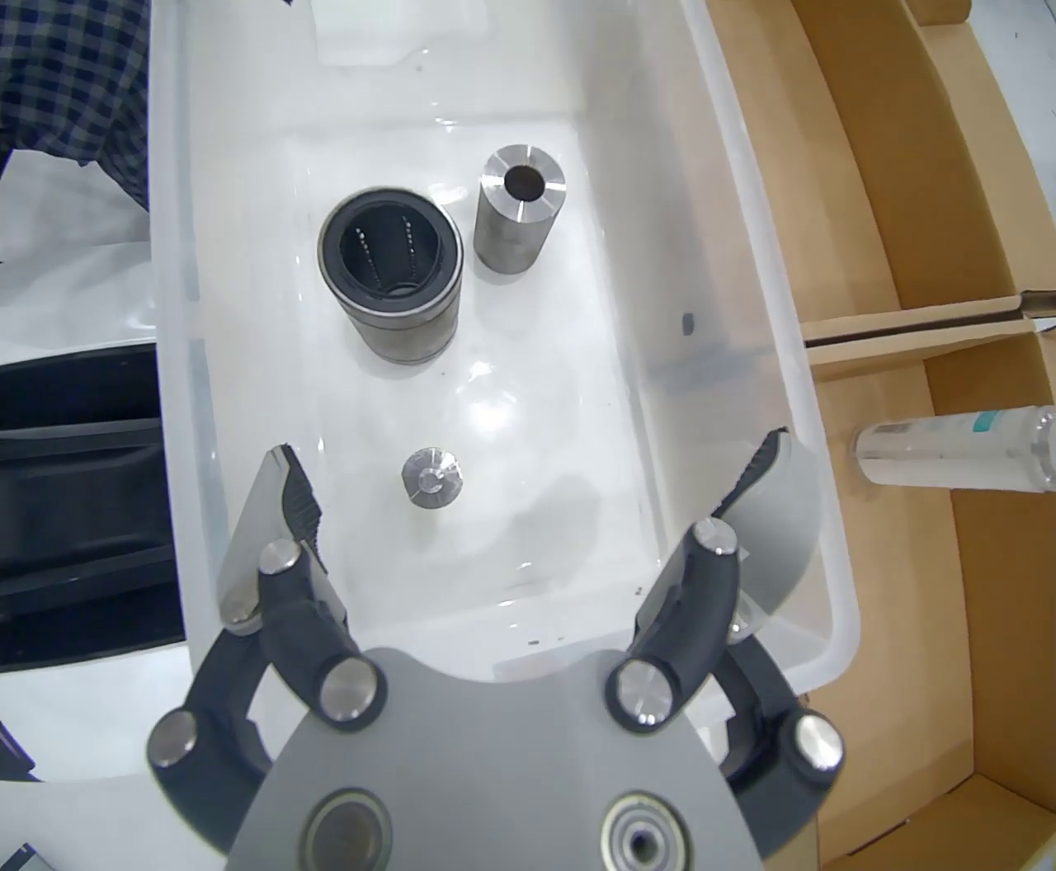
**Please work out how wide the smaller grey bushing at x=522, y=182 is. (in mm)**
35 millimeters

**wondering how long the smaller grey bushing at x=522, y=182 is
(in mm)**
59 millimeters

**How far is it from the smaller grey bushing at x=522, y=182 over to the large bearing at x=390, y=249? (in mm)**
66 millimeters

